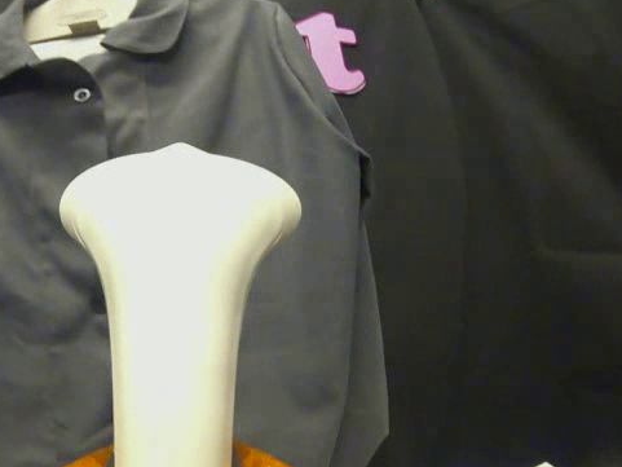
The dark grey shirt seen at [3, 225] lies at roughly 263 millimetres from the camera.
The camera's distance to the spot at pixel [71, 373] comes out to 267 millimetres.
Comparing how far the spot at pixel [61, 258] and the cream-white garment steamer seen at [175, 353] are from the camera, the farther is the spot at pixel [61, 258].
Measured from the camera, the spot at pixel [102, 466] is 94 millimetres away.
